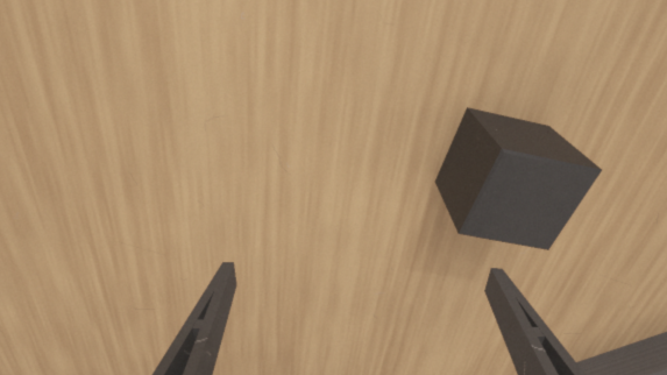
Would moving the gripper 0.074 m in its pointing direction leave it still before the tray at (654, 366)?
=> no
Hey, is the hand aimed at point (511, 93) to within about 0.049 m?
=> no
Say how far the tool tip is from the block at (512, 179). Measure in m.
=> 0.054 m, roughly.
